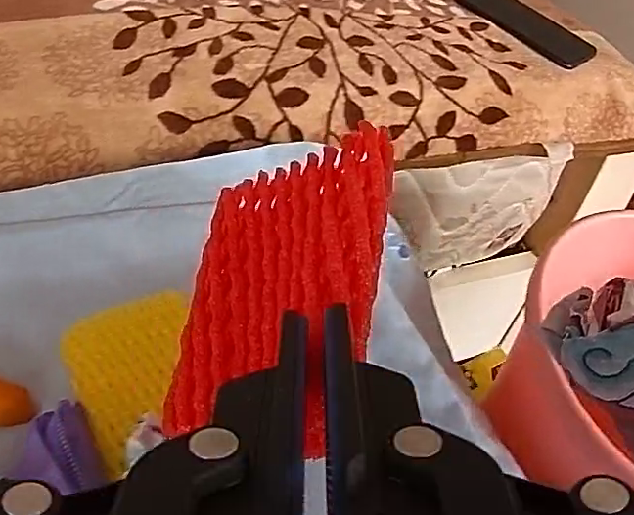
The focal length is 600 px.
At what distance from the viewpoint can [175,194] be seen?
32.7 centimetres

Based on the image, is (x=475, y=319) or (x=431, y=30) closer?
(x=431, y=30)

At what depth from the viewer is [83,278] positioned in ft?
0.943

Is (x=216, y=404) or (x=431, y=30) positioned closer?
(x=216, y=404)

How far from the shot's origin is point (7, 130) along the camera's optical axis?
347mm

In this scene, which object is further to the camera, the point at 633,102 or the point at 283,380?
the point at 633,102

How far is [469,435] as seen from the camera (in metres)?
0.255

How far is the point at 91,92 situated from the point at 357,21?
0.249 m

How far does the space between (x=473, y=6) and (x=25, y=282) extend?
20.34 inches

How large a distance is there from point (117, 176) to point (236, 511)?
0.280m

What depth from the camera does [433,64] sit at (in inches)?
19.09

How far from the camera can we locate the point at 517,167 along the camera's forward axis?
1.766 feet

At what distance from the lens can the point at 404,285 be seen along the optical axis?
13.10 inches

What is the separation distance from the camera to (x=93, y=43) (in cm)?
41.1

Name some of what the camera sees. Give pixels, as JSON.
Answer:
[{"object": "upright red foam net sleeve", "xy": [286, 278]}]

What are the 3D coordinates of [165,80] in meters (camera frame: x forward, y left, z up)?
(0.403, 0.107, 0.123)

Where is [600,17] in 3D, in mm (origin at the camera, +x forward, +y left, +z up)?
(1417, -780, 632)

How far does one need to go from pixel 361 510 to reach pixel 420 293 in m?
0.266
